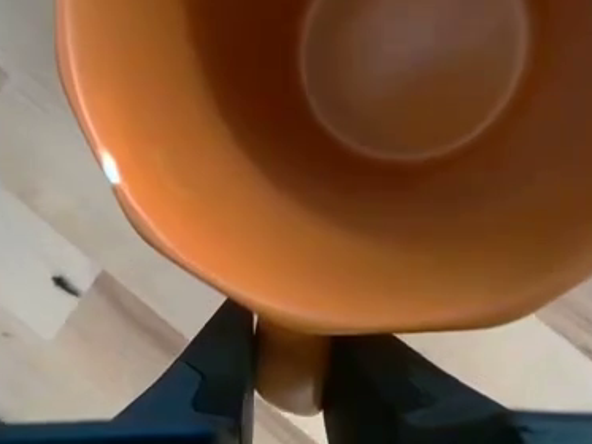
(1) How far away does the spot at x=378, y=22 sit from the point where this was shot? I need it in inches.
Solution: 5.5 inches
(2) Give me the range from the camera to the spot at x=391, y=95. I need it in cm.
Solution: 14.0 centimetres
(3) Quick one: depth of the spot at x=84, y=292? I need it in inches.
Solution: 7.7 inches
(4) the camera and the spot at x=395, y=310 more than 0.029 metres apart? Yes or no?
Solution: yes
